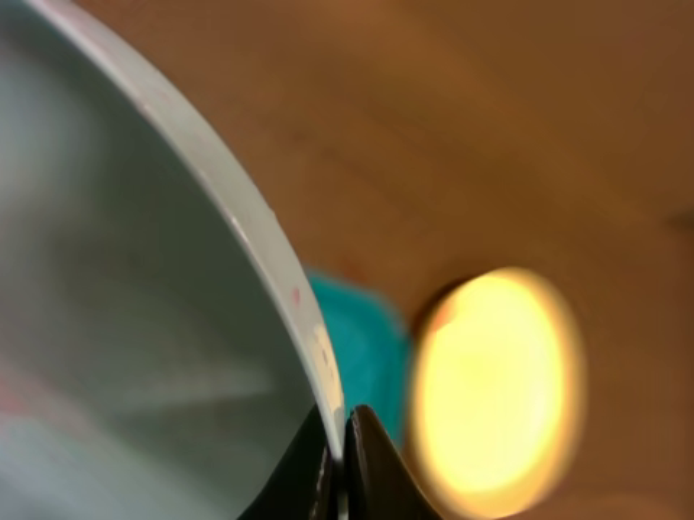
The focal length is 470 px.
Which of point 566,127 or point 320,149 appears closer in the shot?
point 320,149

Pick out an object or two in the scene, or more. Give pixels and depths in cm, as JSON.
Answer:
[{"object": "round light-blue-rimmed plastic plate", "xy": [99, 289], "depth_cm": 10.9}]

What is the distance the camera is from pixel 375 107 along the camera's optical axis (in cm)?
35.5

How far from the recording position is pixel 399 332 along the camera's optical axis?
32.4 cm

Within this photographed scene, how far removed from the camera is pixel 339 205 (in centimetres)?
32.4

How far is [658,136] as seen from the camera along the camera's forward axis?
1.723ft

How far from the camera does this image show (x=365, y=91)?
1.151ft

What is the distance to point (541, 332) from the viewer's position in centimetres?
42.1

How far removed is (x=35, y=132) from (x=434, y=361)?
295 millimetres

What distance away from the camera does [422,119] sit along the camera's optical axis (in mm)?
383

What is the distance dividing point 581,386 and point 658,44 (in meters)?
0.322

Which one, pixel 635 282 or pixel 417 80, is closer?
pixel 417 80

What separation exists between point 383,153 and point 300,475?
0.312 m

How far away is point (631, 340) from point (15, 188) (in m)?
0.596

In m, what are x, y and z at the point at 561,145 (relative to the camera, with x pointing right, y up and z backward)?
(0.228, 0.122, -0.500)

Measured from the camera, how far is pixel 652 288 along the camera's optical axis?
58.3cm

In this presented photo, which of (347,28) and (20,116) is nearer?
(20,116)

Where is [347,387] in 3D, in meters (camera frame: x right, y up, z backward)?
(0.000, -0.083, -0.305)
